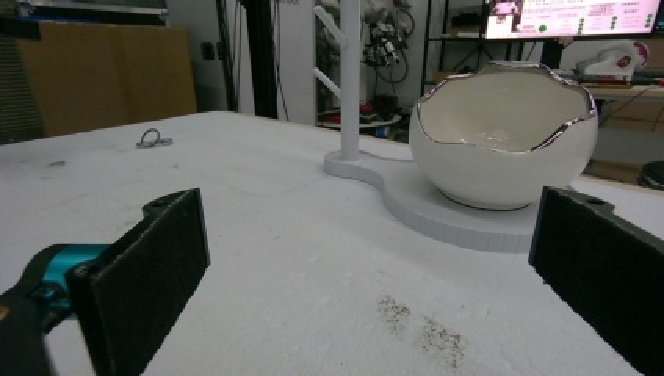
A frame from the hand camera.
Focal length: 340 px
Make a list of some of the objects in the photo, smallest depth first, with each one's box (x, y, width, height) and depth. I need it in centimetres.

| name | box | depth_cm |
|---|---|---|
| white ceramic bowl | [410, 63, 188, 147] | 29.6 |
| white stand | [313, 0, 224, 254] | 30.0 |
| cardboard box | [19, 22, 177, 114] | 179.9 |
| black metal shelf | [420, 0, 103, 94] | 256.2 |
| cardboard box | [449, 25, 32, 13] | 284.4 |

